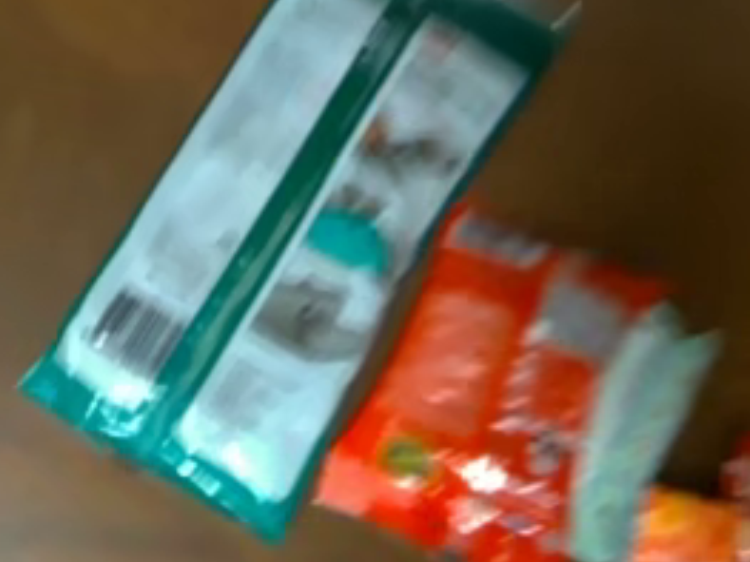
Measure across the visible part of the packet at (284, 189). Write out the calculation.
Actual span ≈ 12.4 cm
Edges: (191, 132), (408, 264)
Apparent span = √((408 - 191)² + (264 - 132)²) = 254 px
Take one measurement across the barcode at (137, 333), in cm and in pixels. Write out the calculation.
Actual span ≈ 3.8 cm
Edges: (104, 311), (170, 356)
Apparent span = √((170 - 104)² + (356 - 311)²) = 80 px
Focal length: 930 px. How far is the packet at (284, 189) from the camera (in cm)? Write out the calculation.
Distance from the camera = focal length · actual span / apparent span = 930 · 12.4 / 254 = 45.4 cm
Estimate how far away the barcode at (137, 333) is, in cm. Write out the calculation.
Distance from the camera = focal length · actual span / apparent span = 930 · 3.8 / 80 = 44.2 cm
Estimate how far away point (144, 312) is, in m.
0.43
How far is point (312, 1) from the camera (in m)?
0.48
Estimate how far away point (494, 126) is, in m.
0.47
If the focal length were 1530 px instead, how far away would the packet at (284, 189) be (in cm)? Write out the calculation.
Distance from the camera = focal length · actual span / apparent span = 1530 · 12.4 / 254 = 74.7 cm
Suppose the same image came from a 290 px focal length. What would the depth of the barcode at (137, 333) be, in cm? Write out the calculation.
Distance from the camera = focal length · actual span / apparent span = 290 · 3.8 / 80 = 13.8 cm
